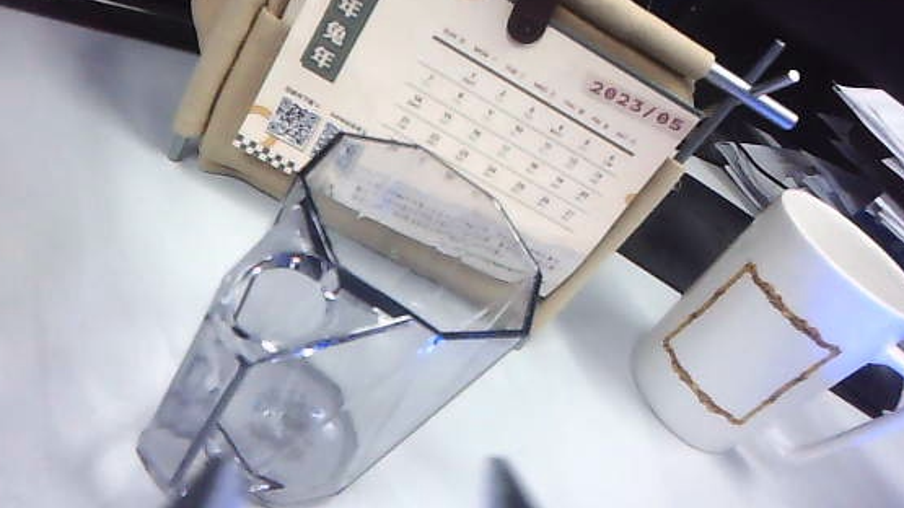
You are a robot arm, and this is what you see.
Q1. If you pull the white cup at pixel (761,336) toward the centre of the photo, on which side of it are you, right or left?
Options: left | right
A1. left

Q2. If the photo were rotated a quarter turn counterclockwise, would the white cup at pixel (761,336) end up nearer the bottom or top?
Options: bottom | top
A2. top

